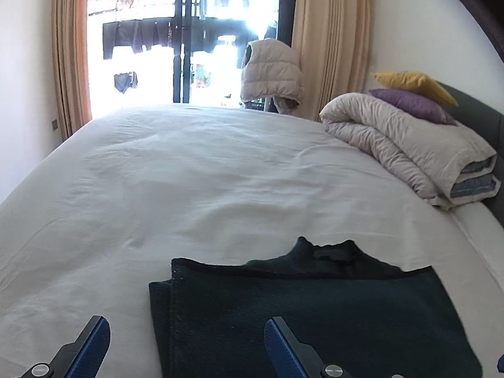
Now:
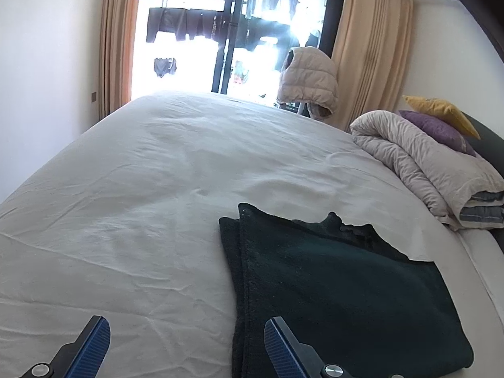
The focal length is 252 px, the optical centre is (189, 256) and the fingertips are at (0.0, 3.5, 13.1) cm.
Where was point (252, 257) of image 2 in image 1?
[182, 343]
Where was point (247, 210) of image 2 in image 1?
[180, 269]
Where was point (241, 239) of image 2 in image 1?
[171, 315]
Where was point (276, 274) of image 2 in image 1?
[216, 359]
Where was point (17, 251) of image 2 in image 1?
out of view
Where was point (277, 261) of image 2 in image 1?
[220, 338]
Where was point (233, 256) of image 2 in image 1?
[161, 340]
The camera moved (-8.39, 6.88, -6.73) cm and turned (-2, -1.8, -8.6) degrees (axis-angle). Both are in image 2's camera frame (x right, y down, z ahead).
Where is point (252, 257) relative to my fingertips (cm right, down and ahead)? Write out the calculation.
Match in image 1: (182, 343)
Lens distortion: small
Without the rotation = (182, 343) rotated by (2, 1.8, 8.6) degrees = (178, 332)
Parallax in y = 332 − 257 = 75 px
Pixels from centre = 332 − 256 = 76 px
Depth = (focal length × move down − pixels from centre × move ahead) / parallax = (252 × 6.88 − 76 × (-6.73)) / 75 = (1733.76 − (-511.48)) / 75 = 2245.24 / 75 = 29.9 cm
Right of the camera ≈ 7.7 cm
Down from the camera ≈ 0.2 cm
Offset = (right, down, depth) − fingertips = (7.7, 0.2, 29.9) − (0.0, 3.5, 13.1) = (7.7, -3.3, 16.8) cm
Would the fingertips close on that exact spot? no
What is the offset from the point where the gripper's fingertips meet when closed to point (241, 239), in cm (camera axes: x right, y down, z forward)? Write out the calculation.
Match in image 1: (171, 315)
Lens distortion: small
Without the rotation = (171, 315) rotated by (2, 1.8, 8.6) degrees = (171, 303)
Parallax in x = 171 − 241 = -70 px
Pixels from centre = 171 − 189 = -18 px
Depth = (focal length × move right − pixels from centre × move ahead) / parallax = (252 × (-8.39) − (-18) × (-6.73)) / (-70) = (-2114.28 − 121.14) / (-70) = -2235.42 / (-70) = 31.9 cm
Right of the camera ≈ 6.8 cm
Down from the camera ≈ -2.1 cm
Offset = (right, down, depth) − fingertips = (6.8, -2.1, 31.9) − (0.0, 3.5, 13.1) = (6.8, -5.6, 18.8) cm
Would the fingertips close on that exact spot? no
